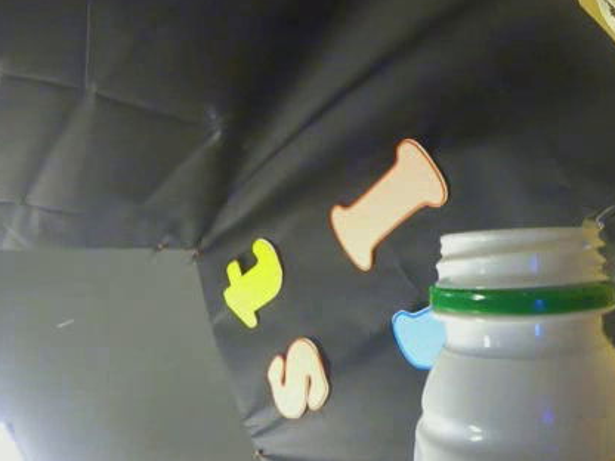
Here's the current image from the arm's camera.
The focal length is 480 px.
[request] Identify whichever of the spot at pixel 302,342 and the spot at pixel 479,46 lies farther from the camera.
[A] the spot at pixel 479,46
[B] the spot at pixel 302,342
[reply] [B] the spot at pixel 302,342
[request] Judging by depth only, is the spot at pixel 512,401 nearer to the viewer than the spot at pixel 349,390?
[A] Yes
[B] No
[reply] [A] Yes
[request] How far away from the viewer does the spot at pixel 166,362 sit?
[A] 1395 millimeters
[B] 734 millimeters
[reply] [A] 1395 millimeters
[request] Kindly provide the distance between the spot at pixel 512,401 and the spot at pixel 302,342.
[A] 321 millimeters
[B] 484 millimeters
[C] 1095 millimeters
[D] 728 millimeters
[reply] [C] 1095 millimeters
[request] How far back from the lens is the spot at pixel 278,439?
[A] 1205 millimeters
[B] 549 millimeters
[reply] [A] 1205 millimeters
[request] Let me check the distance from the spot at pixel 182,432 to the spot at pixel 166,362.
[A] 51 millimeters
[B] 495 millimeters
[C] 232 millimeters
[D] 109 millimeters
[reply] [C] 232 millimeters
